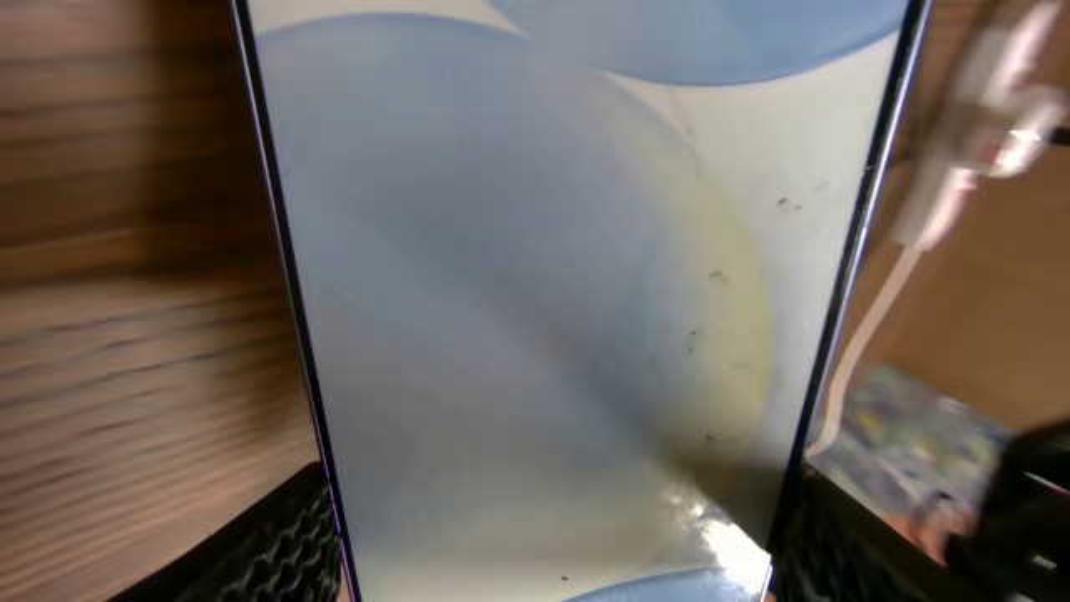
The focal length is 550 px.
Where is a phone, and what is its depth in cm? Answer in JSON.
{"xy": [574, 174], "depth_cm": 6.9}
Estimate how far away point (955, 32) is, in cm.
32.4
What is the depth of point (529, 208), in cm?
7.0
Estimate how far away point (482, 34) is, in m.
0.062
